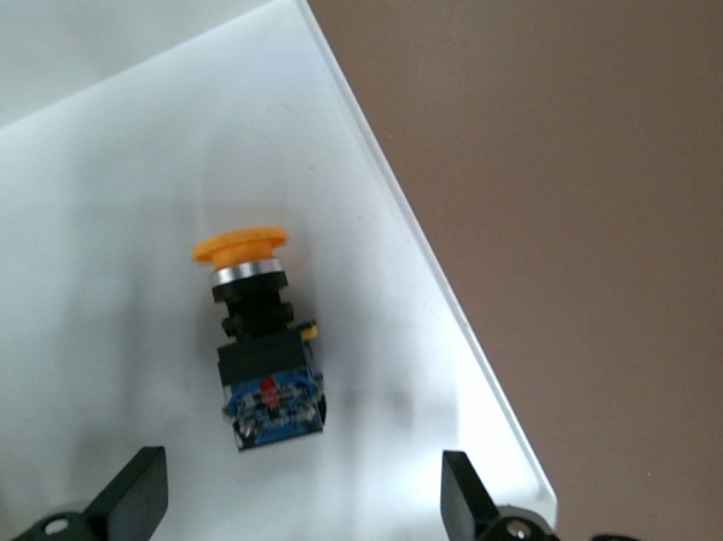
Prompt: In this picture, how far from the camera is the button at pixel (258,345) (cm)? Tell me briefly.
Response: It's about 19 cm away.

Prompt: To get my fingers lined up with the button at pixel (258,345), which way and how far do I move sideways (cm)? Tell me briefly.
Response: Probably 2 cm left.

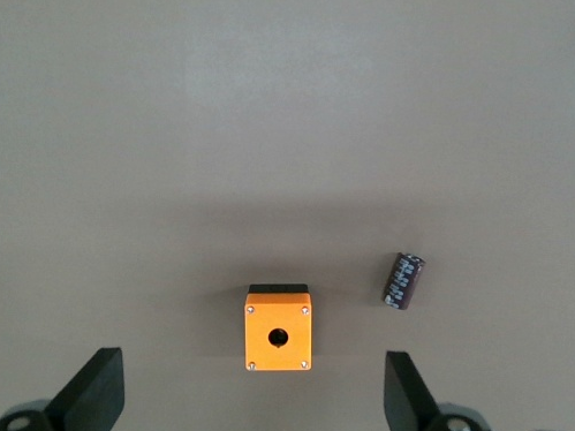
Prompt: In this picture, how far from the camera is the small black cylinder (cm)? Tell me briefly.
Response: It's about 52 cm away.

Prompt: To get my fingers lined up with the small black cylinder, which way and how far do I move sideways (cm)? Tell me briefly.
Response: Probably 15 cm right.

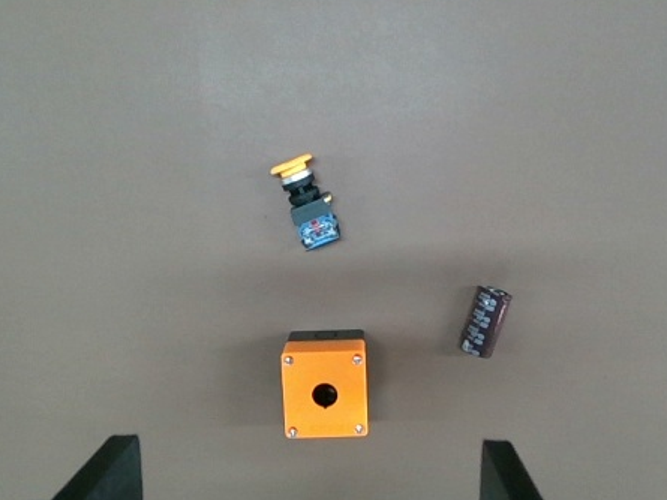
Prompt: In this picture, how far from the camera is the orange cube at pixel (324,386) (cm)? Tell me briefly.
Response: It's about 51 cm away.

